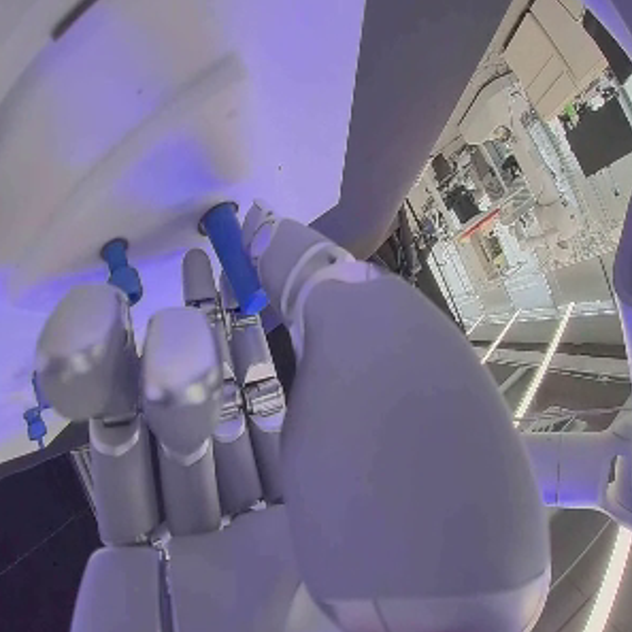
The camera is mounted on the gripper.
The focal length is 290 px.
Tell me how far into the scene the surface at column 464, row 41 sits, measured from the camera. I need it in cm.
13.4 centimeters.
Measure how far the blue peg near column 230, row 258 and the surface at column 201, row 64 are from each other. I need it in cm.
6.7 centimeters.
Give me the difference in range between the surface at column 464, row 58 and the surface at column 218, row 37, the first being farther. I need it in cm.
8.7 centimeters.
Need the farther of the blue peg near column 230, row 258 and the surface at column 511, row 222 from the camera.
The surface at column 511, row 222.
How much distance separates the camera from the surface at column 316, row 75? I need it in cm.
10.0 centimeters.
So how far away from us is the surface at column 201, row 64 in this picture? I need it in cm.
6.7 centimeters.
